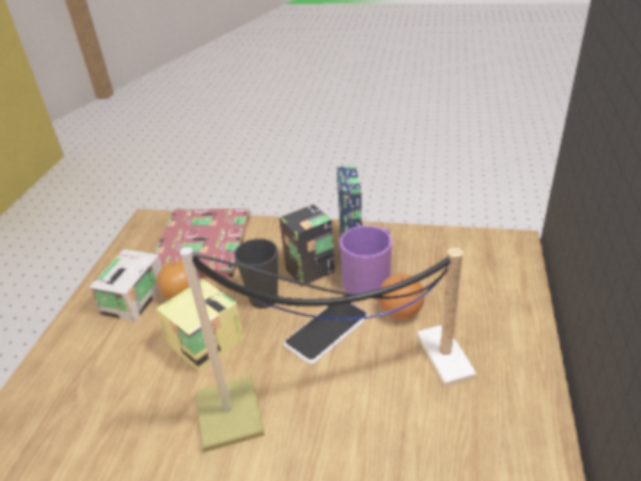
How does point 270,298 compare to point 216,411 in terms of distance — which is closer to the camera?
point 270,298

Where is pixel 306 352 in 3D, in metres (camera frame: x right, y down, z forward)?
(-0.023, 0.183, 0.947)

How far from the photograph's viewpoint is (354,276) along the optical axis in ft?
3.360

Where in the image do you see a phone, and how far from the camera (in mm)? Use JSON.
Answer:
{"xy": [324, 333], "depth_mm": 978}

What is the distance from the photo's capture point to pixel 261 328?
1.008 metres

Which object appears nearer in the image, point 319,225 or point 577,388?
point 577,388

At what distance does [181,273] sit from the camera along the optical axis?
3.414ft

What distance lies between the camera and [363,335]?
3.208ft

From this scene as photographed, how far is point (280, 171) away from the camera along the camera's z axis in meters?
2.861

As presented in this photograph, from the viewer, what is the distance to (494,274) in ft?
3.538

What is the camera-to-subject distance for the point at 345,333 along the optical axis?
0.975m

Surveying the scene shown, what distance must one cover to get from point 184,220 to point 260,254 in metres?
0.282

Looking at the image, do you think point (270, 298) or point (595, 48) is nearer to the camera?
point (270, 298)

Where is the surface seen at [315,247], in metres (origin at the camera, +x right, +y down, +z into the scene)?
(-0.009, 0.012, 1.051)

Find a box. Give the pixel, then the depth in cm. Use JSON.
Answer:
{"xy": [188, 327], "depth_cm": 89.9}

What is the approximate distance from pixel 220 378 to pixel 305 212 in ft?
1.209

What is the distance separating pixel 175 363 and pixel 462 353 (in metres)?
0.467

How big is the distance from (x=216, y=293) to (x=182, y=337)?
8.9 cm

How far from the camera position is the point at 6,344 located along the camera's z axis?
6.676ft
